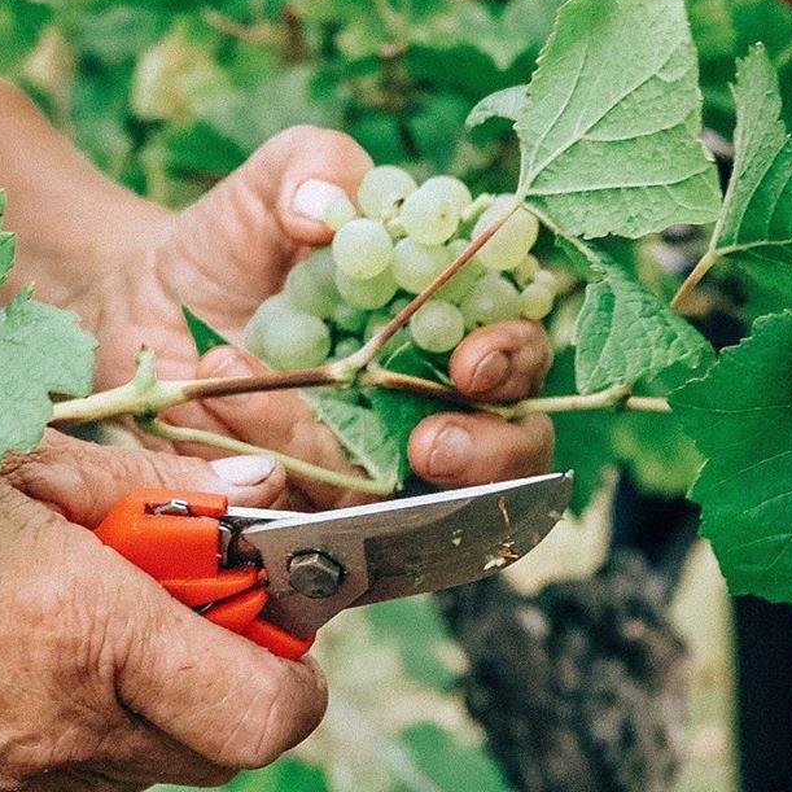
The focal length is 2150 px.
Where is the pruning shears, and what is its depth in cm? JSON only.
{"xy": [327, 548], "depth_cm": 55.7}
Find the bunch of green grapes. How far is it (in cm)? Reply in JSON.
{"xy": [401, 271], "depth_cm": 57.4}
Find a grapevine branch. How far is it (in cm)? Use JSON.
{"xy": [340, 371], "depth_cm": 56.4}
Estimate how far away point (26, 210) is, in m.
0.798
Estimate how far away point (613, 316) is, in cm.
52.8
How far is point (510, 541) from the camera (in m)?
0.563
